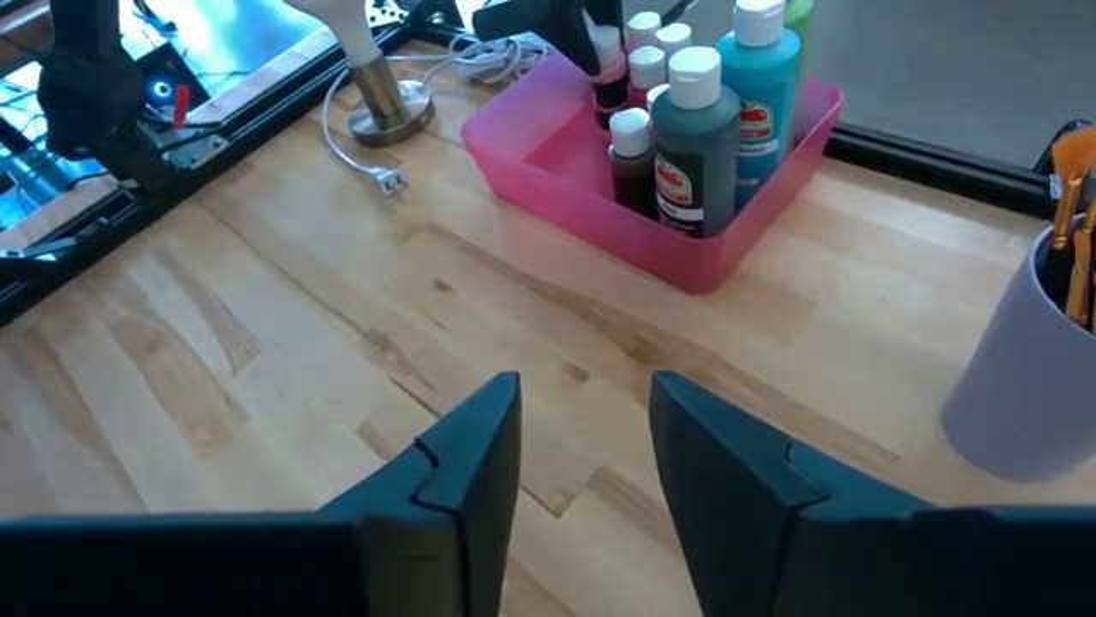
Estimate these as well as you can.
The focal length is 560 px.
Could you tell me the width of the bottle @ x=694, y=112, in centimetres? 4.5 centimetres
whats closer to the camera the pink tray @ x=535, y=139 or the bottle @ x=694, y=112 the bottle
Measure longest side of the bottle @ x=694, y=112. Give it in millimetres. 114 millimetres
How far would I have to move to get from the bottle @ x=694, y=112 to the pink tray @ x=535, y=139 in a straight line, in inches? 9.9 inches
